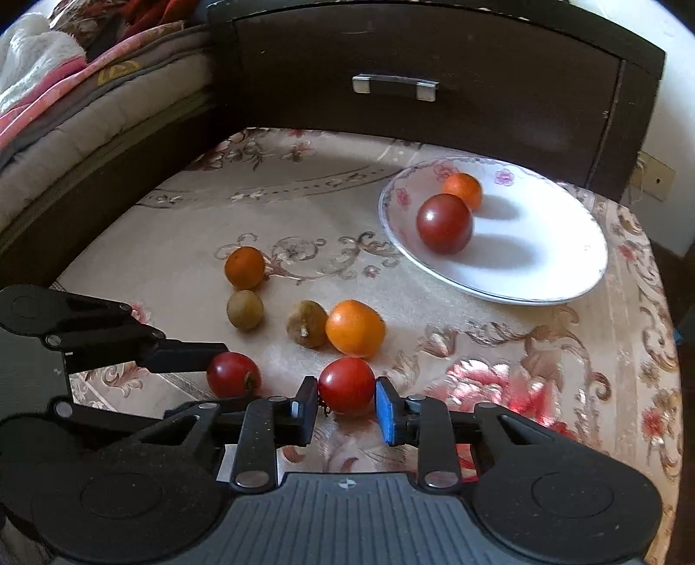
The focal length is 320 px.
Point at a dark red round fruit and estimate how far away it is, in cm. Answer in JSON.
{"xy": [233, 373], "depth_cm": 16.1}
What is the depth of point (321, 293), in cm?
22.6
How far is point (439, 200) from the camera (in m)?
0.211
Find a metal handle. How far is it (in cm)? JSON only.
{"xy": [418, 89], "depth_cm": 26.8}
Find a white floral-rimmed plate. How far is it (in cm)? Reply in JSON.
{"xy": [537, 248], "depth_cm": 22.9}
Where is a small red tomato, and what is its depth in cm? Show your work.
Location: (445, 220)
Endpoints: (423, 202), (466, 245)
Span in the image = √((466 − 423)² + (245 − 202)²) = 61 px
Physical span ≈ 4.2 cm
Depth = focal length × physical span / span in the image = 320 × 4.2 / 61 = 22.0 cm
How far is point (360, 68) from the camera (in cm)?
28.7
